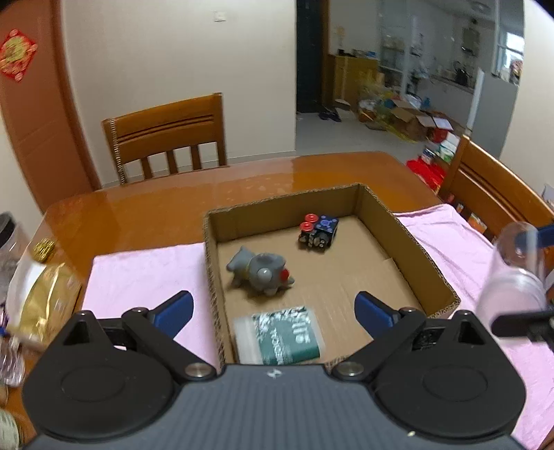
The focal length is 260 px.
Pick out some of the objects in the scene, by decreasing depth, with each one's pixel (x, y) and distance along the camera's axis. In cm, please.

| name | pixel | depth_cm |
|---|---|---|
| cardboard box | [414, 123] | 250.2 |
| green white container | [446, 154] | 147.8 |
| red plastic bag | [432, 175] | 141.5 |
| wooden chair | [141, 135] | 67.1 |
| blue red toy | [316, 231] | 36.2 |
| cardboard box | [371, 251] | 36.1 |
| pink cloth | [118, 283] | 33.6 |
| gray plush toy | [266, 272] | 28.1 |
| green white container | [292, 335] | 22.9 |

